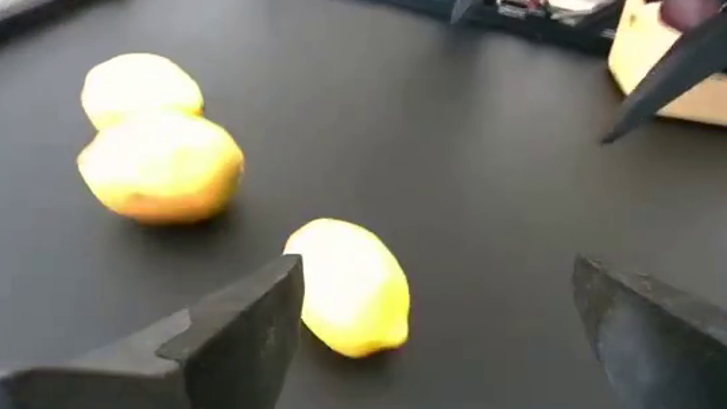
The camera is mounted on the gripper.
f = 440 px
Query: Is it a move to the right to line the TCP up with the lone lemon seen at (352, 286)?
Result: No.
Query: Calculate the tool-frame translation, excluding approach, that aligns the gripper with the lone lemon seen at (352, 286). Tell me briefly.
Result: It's 31 mm left and 45 mm down.
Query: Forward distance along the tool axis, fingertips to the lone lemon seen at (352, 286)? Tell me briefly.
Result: Roughly 67 mm.
